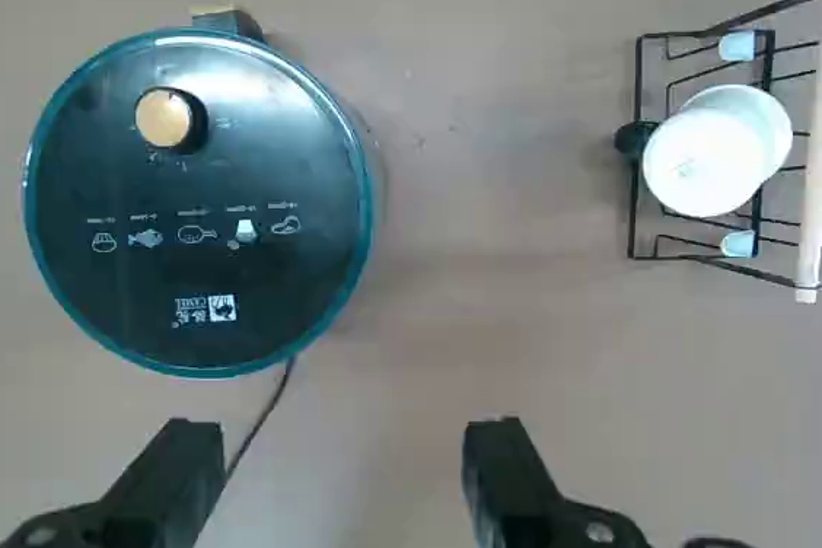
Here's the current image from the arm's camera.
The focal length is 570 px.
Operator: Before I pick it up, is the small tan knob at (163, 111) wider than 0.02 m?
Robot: yes
